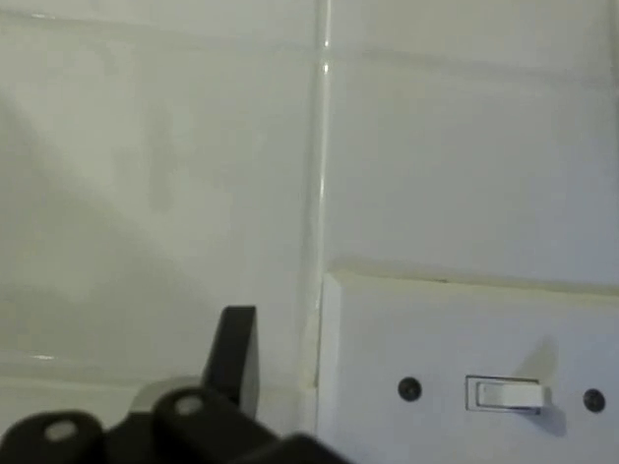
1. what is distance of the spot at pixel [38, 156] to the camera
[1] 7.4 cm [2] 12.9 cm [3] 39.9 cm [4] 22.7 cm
[4] 22.7 cm
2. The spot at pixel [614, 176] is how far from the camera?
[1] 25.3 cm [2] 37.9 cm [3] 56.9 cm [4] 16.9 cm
[1] 25.3 cm
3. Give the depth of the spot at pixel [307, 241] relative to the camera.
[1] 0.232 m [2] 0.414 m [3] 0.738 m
[1] 0.232 m
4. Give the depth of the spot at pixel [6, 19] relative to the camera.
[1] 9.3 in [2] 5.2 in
[1] 9.3 in
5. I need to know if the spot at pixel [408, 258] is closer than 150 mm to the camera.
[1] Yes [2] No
[2] No
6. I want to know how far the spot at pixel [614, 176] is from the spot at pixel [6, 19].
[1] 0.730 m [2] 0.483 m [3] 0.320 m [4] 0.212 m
[4] 0.212 m
